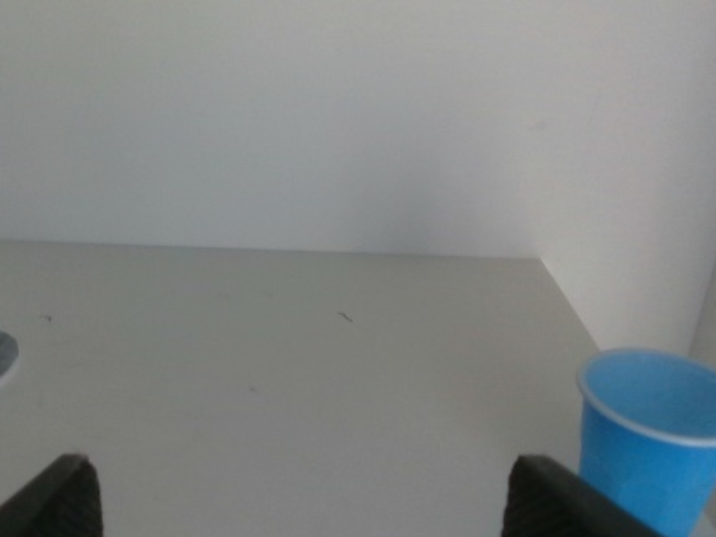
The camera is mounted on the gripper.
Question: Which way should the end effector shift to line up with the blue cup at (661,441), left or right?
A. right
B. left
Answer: A. right

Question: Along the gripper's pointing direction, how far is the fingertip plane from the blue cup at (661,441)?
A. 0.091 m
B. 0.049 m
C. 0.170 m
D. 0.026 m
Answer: C. 0.170 m

